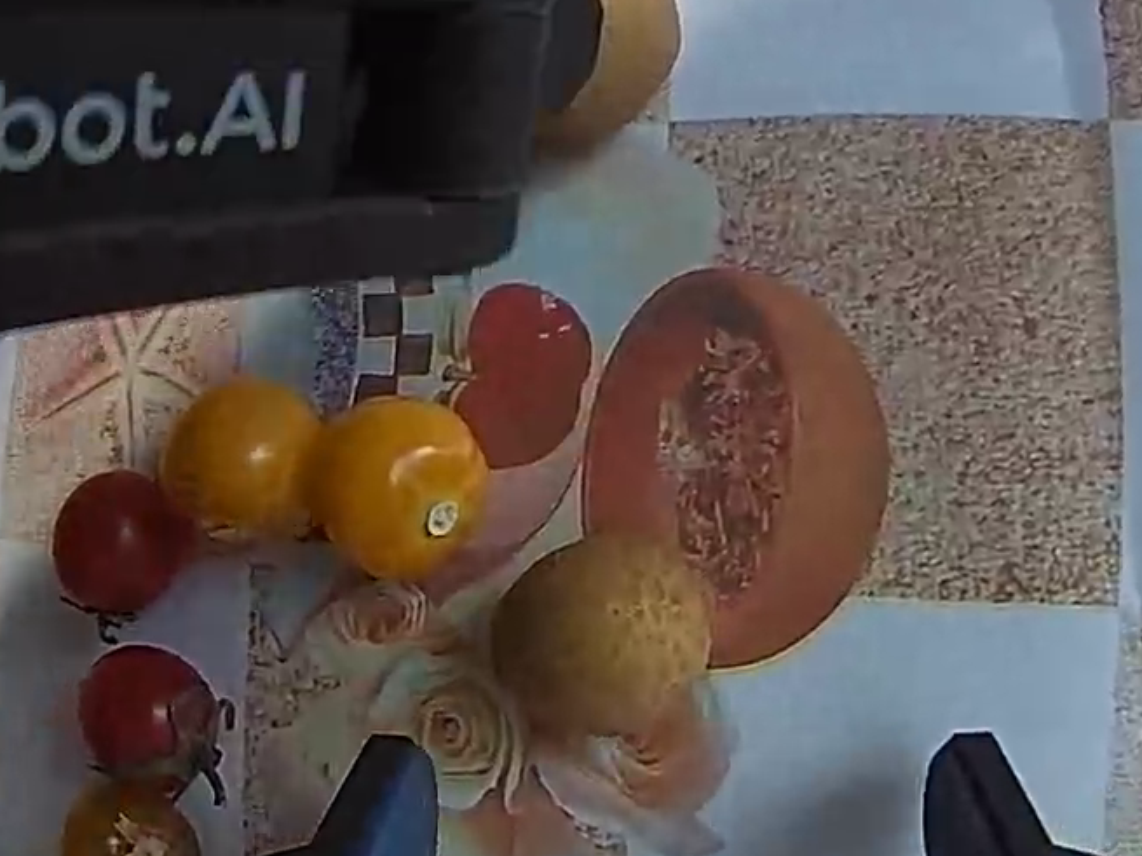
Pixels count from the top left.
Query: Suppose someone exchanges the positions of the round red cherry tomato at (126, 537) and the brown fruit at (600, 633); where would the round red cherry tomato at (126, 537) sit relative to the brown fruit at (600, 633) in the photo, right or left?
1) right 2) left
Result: 1) right
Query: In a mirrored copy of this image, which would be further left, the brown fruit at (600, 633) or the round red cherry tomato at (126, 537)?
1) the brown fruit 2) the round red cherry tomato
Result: 1) the brown fruit
